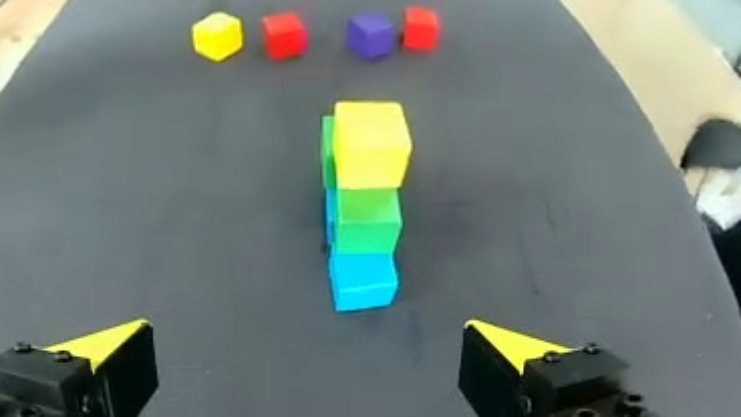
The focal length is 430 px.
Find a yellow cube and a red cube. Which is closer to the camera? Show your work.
Yellow cube: pixel (371, 131), depth ≈ 19.4 cm
Red cube: pixel (284, 31), depth ≈ 35.6 cm
Depths: 19.4 < 35.6
Closer: yellow cube
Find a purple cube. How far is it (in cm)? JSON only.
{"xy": [371, 33], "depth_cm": 35.5}
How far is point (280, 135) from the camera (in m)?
0.311
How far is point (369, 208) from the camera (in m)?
0.201
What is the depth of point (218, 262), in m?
0.245
